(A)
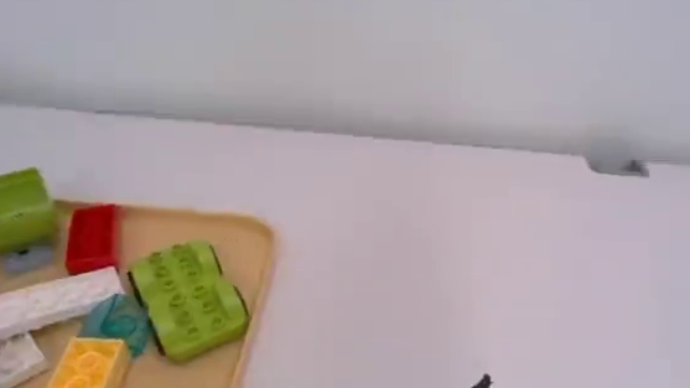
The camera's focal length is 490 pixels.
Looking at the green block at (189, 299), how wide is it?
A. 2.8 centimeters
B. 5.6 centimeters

B.

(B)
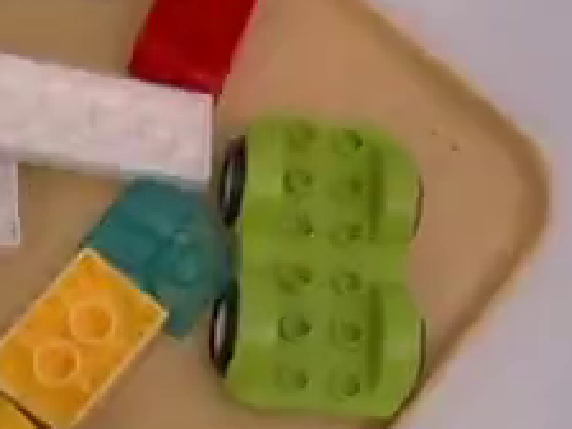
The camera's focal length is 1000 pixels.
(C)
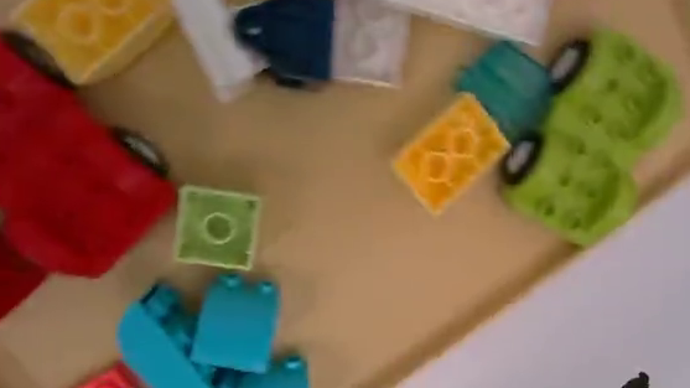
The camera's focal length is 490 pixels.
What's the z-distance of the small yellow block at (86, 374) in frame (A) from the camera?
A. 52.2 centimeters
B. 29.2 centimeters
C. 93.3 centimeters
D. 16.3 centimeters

B.

